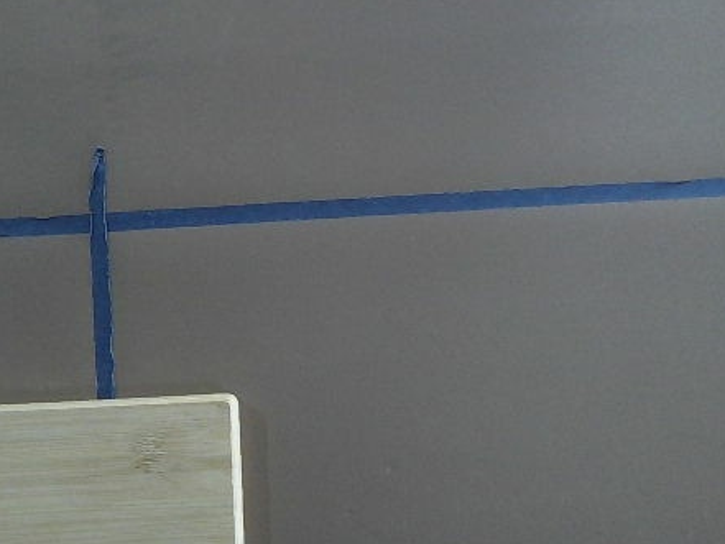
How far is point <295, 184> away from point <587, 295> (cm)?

16.5 cm

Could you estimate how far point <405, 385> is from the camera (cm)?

39.8 cm

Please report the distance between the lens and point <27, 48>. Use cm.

39.5 cm

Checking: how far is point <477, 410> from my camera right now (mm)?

400 mm

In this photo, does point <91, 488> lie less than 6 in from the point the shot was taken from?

no

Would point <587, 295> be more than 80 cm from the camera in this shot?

no

